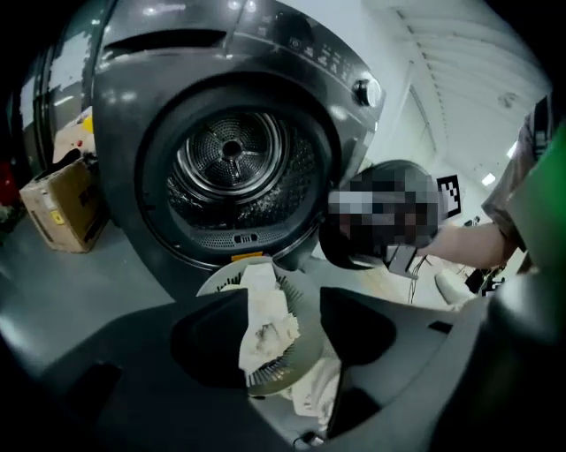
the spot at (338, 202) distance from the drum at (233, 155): 62.9cm
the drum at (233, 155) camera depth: 60.5cm
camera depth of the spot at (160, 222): 22.2cm
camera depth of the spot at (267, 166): 70.8cm
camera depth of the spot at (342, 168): 31.3cm
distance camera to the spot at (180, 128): 14.3cm
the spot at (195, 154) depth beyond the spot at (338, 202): 34.7cm
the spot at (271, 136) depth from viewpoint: 60.5cm
